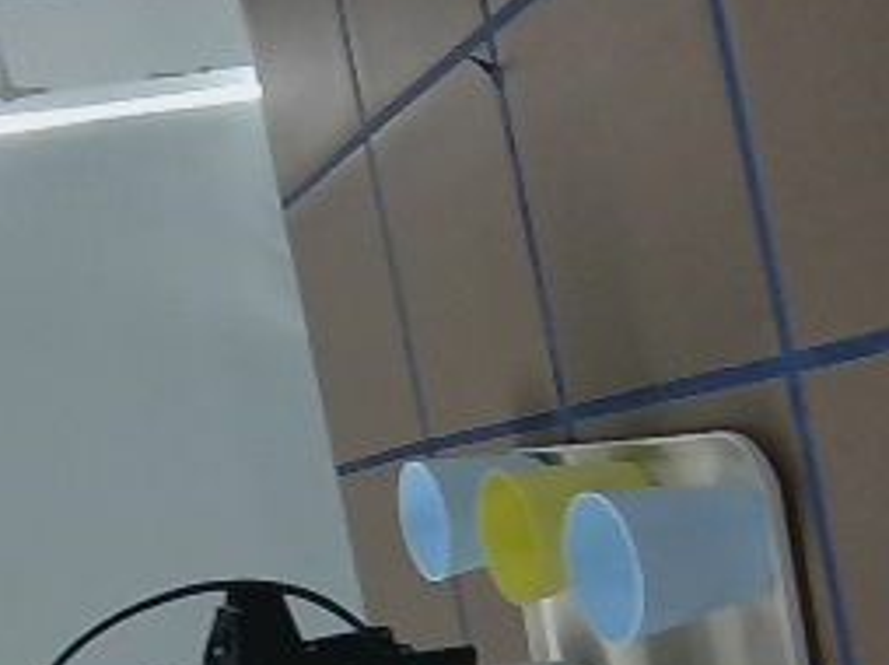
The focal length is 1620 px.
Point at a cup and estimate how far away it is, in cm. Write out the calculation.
Location: (659, 554)
Endpoints: (571, 573), (773, 547)
Apparent size = sqrt((773 - 571)**2 + (573 - 547)**2) = 204 px
True size ~ 9.7 cm
Depth = focal length * true size / apparent size = 1620 * 9.7 / 204 = 77.0 cm
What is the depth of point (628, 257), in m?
0.879
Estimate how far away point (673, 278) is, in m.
0.840
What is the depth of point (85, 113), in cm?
161.1
